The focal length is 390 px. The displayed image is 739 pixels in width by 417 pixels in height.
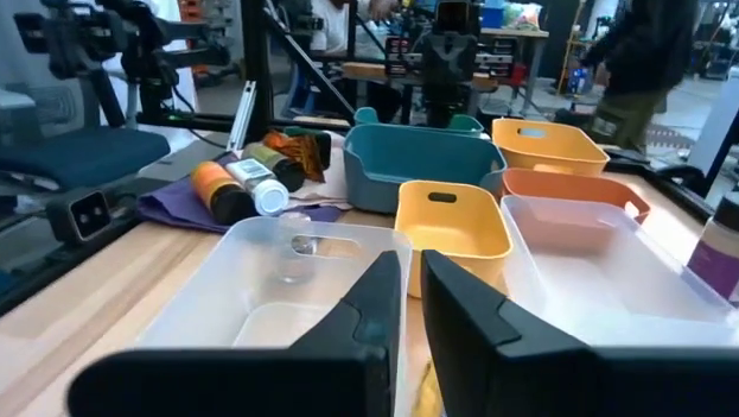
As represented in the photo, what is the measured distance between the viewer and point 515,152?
0.513m

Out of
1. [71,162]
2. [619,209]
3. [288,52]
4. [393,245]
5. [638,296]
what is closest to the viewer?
[393,245]

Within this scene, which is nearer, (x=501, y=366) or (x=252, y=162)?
(x=501, y=366)

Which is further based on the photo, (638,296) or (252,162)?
(252,162)

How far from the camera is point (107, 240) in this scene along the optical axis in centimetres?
40.9

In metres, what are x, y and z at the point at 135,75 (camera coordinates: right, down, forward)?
(-0.456, -0.259, 0.743)

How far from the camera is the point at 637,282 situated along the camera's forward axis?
1.202 feet

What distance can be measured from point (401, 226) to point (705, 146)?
3.080m

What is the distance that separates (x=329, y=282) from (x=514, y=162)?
32.1 cm

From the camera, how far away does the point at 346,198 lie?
50.6cm

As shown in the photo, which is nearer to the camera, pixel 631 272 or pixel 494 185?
pixel 631 272

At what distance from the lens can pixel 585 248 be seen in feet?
1.395

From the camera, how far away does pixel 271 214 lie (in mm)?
468

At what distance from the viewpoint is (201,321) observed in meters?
0.255

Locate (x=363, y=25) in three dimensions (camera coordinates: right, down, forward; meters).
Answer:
(-0.034, -1.035, 2.176)

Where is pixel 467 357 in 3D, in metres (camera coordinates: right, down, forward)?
(0.018, 0.027, 0.070)

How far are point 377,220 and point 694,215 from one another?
456 mm

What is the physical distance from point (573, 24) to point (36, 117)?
12.833ft

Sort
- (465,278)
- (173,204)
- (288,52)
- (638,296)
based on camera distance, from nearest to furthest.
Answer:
(465,278)
(638,296)
(173,204)
(288,52)

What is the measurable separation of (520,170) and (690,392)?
506 millimetres

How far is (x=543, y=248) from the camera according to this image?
1.410 feet

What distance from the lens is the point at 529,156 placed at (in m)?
0.509

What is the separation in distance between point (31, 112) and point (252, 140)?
42.80 inches
